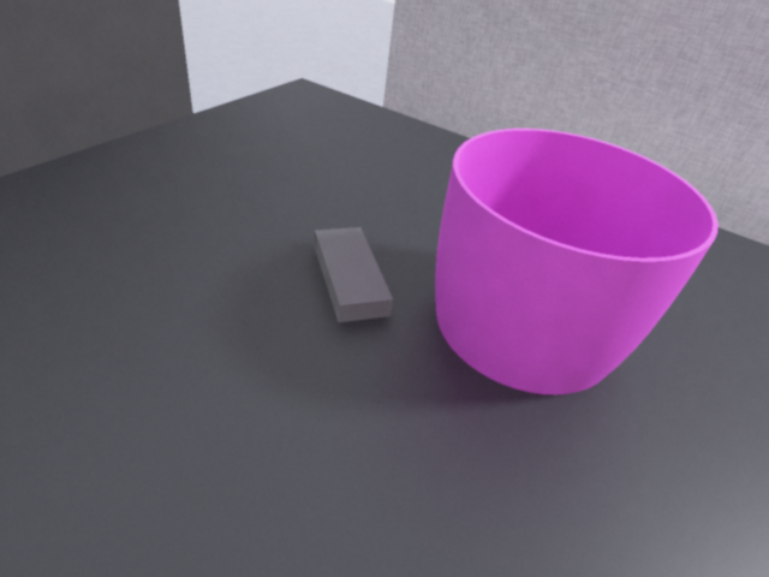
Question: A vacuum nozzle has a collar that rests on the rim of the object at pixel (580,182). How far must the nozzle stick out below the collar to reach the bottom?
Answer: 100 mm

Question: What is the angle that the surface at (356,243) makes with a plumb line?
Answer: 90 degrees

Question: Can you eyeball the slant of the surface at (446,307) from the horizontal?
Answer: 81 degrees

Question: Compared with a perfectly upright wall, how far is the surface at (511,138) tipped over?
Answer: 0 degrees

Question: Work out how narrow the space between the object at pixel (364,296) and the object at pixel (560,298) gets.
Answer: 27 mm

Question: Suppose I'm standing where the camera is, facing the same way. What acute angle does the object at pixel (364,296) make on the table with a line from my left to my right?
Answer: 73 degrees

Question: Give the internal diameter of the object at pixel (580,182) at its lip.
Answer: 132 mm

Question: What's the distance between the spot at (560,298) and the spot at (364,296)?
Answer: 124 mm

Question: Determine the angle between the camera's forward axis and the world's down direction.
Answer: 50 degrees

